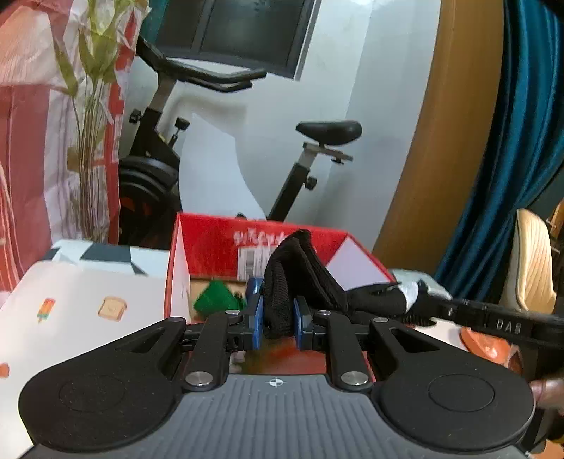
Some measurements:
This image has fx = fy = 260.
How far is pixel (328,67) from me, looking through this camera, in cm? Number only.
103.2
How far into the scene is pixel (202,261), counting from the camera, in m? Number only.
0.424
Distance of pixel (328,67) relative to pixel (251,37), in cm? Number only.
41.2
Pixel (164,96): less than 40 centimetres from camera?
no
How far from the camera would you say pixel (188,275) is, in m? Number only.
0.408
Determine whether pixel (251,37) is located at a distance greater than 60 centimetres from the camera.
yes
